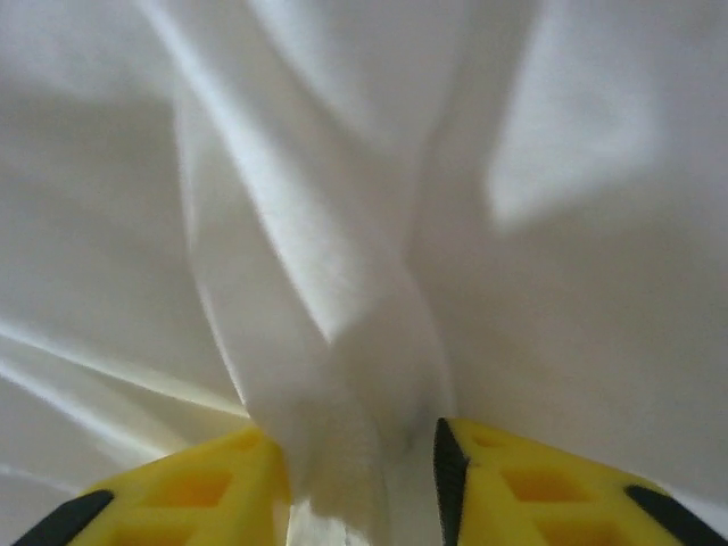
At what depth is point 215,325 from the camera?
9.3 centimetres

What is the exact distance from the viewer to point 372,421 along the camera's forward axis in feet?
0.30

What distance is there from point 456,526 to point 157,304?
0.07 m

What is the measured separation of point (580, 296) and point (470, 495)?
53 mm

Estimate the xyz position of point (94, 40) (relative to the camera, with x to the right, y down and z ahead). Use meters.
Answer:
(-0.049, -0.044, 0.083)

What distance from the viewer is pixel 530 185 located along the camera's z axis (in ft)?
0.29

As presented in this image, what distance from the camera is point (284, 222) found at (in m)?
0.09

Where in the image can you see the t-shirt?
(341,226)

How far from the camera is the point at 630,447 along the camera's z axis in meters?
0.11

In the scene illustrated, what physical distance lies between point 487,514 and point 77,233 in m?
0.09

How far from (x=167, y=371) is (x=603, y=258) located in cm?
9.7

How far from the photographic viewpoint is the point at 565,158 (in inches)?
3.43

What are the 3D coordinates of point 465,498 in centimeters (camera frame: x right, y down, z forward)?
(1.7, 3.6, 7.2)

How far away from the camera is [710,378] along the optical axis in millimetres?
107

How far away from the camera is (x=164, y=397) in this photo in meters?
0.10
